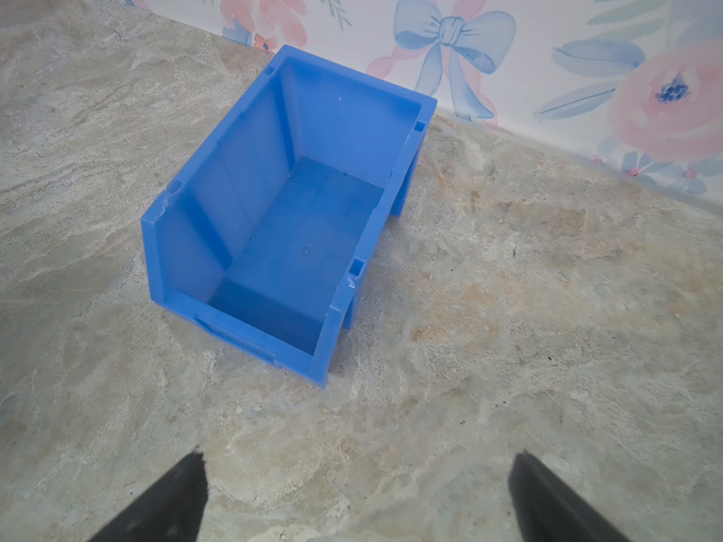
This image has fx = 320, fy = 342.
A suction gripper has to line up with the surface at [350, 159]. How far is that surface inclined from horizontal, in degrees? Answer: ~87 deg
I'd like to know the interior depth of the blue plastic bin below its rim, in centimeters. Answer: ~11.0 centimeters
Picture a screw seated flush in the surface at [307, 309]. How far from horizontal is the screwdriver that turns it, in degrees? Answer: ~89 deg
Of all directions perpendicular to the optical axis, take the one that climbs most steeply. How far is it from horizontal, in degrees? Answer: ~27 deg
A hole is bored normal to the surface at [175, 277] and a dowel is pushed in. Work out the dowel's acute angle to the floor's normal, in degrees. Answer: ~89 deg
